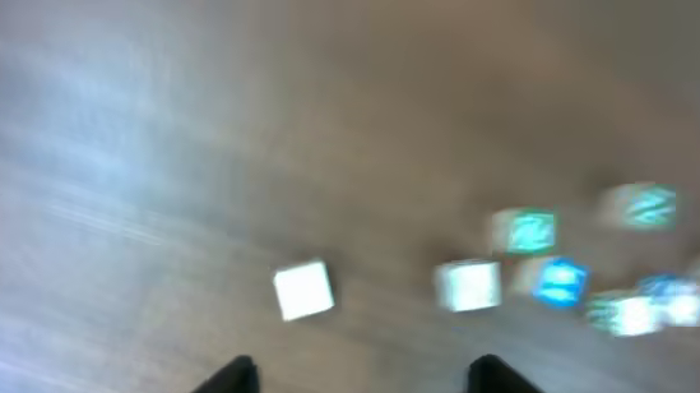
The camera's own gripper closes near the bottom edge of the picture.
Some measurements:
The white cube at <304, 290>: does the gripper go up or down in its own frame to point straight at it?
down
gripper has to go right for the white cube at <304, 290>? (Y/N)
N
